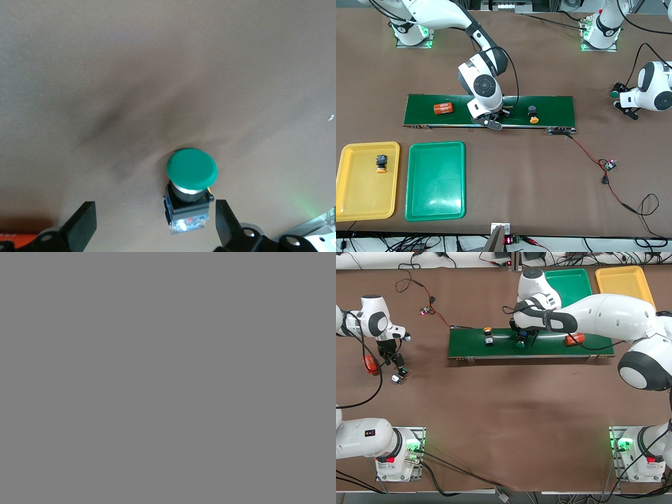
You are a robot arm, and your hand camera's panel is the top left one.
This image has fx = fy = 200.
Is the green-capped button located at (191, 169) less than 23 mm from the gripper's fingertips? Reply YES or NO.
=> NO.
